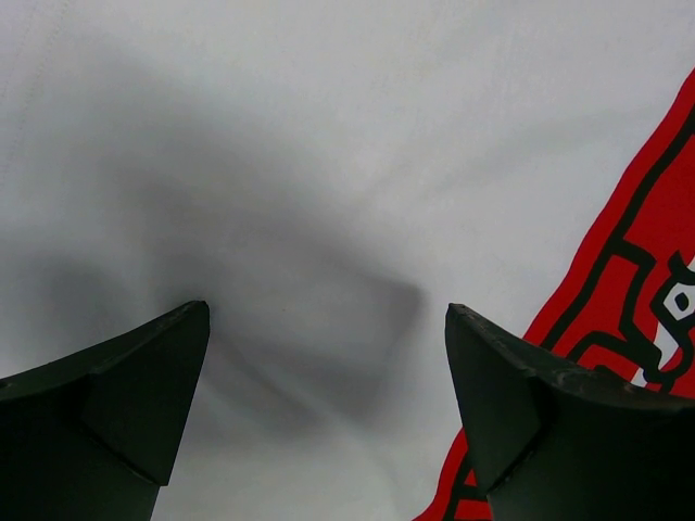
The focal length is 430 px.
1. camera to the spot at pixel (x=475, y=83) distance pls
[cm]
15.0 centimeters
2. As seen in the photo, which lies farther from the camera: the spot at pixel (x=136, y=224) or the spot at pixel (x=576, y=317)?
the spot at pixel (x=576, y=317)
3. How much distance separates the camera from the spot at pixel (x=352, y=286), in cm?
16.3 centimeters
